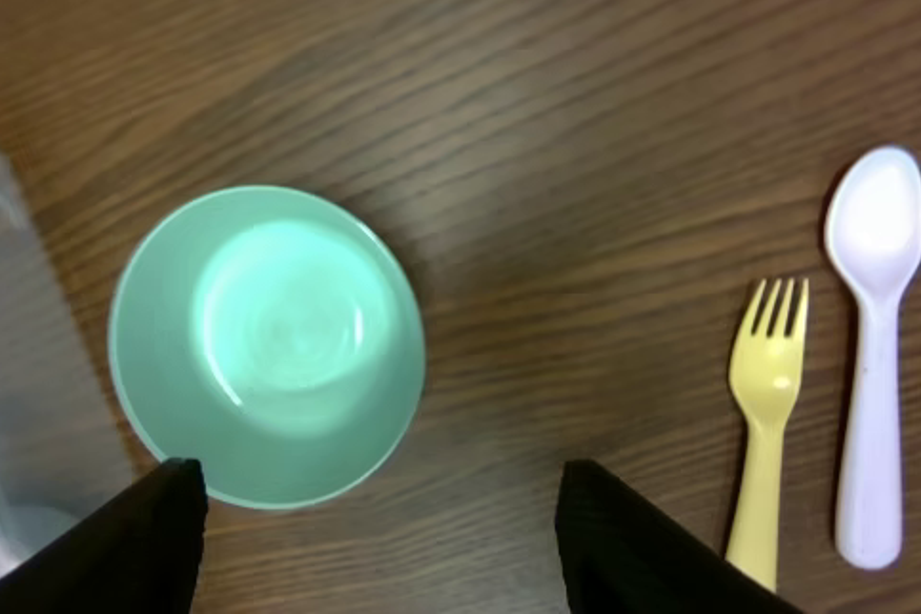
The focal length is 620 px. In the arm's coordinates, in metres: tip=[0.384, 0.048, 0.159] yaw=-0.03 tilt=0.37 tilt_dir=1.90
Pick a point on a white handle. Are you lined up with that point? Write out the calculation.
White handle: pixel (868, 487)
Going straight down, the gripper lands at: (426, 316)
Offset right in the picture ≈ 0.170 m
Offset up in the picture ≈ -0.059 m
Picture right, in the arm's axes = (cos(yaw), sin(yaw)) = (cos(-0.03), sin(-0.03)) = (1.000, -0.030)
Picture up, in the arm's axes = (-sin(yaw), cos(yaw)) = (0.030, 1.000)
Move = offset right × picture right + offset up × picture up = 0.170 × (1.000, -0.030) + (-0.059) × (0.030, 1.000) = (0.168, -0.064) m
Target = tip + move = (0.384, 0.048) + (0.168, -0.064) = (0.552, -0.016) m
Distance to move = √(0.168² + (-0.064)²) = 0.180 m
Lined up (within 0.02 m)? 0.180 ≥ 0.02, so no
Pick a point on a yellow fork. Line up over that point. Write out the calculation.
Yellow fork: pixel (767, 353)
Going straight down, the gripper lands at: (426, 316)
Offset right in the picture ≈ 0.132 m
Offset up in the picture ≈ -0.009 m
Picture right, in the arm's axes = (cos(yaw), sin(yaw)) = (cos(-0.03), sin(-0.03)) = (1.000, -0.030)
Picture up, in the arm's axes = (-sin(yaw), cos(yaw)) = (0.030, 1.000)
Move = offset right × picture right + offset up × picture up = 0.132 × (1.000, -0.030) + (-0.009) × (0.030, 1.000) = (0.132, -0.013) m
Target = tip + move = (0.384, 0.048) + (0.132, -0.013) = (0.516, 0.035) m
Distance to move = √(0.132² + (-0.013)²) = 0.133 m
Lined up to begin with (within 0.02 m)? 0.133 ≥ 0.02, so no
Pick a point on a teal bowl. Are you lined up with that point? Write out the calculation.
Teal bowl: pixel (267, 347)
Going straight down, the gripper lands at: (426, 316)
Offset right in the picture ≈ -0.070 m
Offset up in the picture ≈ -0.016 m
Picture right, in the arm's axes = (cos(yaw), sin(yaw)) = (cos(-0.03), sin(-0.03)) = (1.000, -0.030)
Picture up, in the arm's axes = (-sin(yaw), cos(yaw)) = (0.030, 1.000)
Move = offset right × picture right + offset up × picture up = -0.070 × (1.000, -0.030) + (-0.016) × (0.030, 1.000) = (-0.070, -0.014) m
Target = tip + move = (0.384, 0.048) + (-0.070, -0.014) = (0.314, 0.034) m
Distance to move = √((-0.070)² + (-0.014)²) = 0.071 m
Lined up (within 0.02 m)? 0.071 ≥ 0.02, so no
